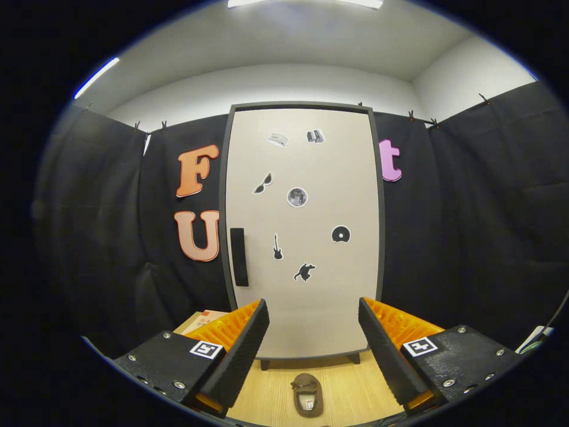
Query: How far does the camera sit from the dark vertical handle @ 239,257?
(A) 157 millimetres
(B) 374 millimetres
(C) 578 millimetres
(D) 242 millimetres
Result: B
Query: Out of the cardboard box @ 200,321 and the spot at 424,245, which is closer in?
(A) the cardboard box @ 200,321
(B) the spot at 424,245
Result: A
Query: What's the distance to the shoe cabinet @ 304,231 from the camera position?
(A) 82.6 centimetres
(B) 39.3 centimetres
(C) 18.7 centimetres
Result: B
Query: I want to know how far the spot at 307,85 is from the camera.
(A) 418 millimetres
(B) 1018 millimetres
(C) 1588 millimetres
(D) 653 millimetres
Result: B
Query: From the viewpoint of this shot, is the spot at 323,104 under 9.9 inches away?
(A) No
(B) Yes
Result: A
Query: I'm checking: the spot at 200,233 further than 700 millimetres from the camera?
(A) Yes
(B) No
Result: A
